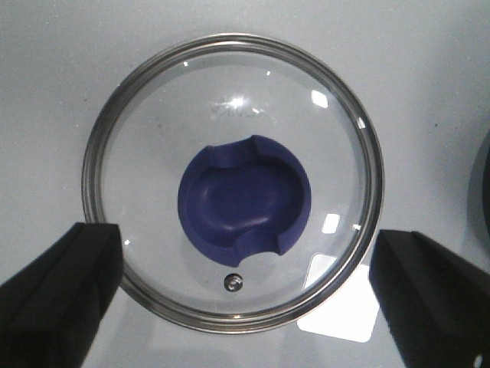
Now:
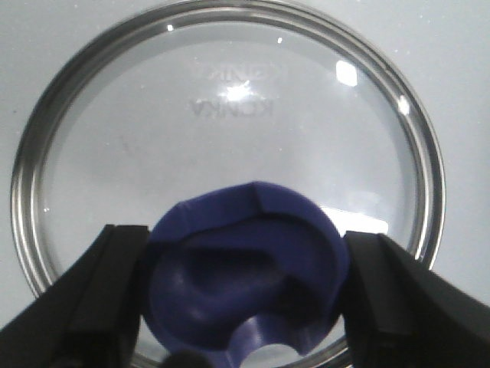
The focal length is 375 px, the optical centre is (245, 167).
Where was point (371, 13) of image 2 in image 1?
[319, 38]
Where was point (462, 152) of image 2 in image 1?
[390, 132]
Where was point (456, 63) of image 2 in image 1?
[380, 70]
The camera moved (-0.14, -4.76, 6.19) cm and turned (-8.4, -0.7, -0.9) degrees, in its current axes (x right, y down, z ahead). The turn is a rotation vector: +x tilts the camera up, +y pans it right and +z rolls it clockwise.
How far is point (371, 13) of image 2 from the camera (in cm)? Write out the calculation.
Same point in image 1: (319, 38)
Lens distortion: small
Without the rotation = (319, 38) rotated by (8.4, 0.7, 0.9) degrees = (331, -26)
Shift in x = 331 - 371 = -40 px
Pixels from centre = 331 - 245 = 86 px
Depth = (focal length · move right - pixels from centre · move ahead) / shift = (375 · (-0.14) - 86 · 6.19) / (-40) = (-52.5 - 532.34) / (-40) = -584.84 / (-40) = 14.6 cm
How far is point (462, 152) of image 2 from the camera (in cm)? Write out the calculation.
Same point in image 1: (390, 132)
Lens distortion: small
Without the rotation = (390, 132) rotated by (8.4, 0.7, 0.9) degrees = (400, 77)
Shift in y = 77 - 152 = -75 px
Pixels from centre = 77 - 167 = -90 px
Depth = (focal length · move down - pixels from centre · move ahead) / shift = (375 · (-4.76) - (-90) · 6.19) / (-75) = (-1785 - (-557.1)) / (-75) = -1227.9 / (-75) = 16.4 cm
